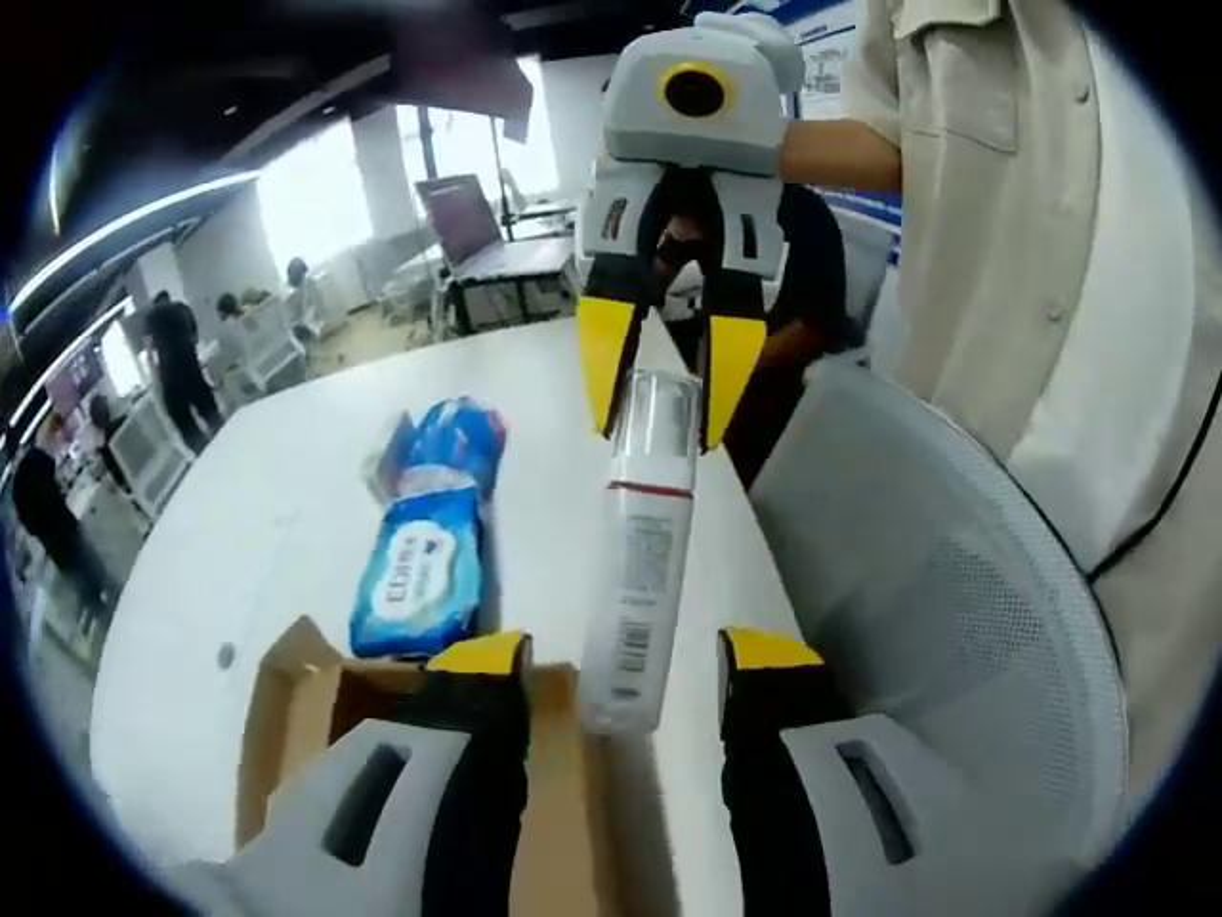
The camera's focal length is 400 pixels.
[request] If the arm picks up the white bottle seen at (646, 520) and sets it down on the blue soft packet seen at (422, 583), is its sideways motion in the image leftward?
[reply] Yes
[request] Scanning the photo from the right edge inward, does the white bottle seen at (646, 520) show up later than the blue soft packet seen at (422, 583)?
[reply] No
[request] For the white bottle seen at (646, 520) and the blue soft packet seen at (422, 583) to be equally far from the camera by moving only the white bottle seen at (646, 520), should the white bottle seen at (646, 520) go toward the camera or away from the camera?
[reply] Away from the camera
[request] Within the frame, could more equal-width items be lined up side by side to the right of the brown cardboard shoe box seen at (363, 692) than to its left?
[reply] Yes
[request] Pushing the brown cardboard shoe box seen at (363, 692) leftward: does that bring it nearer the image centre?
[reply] No
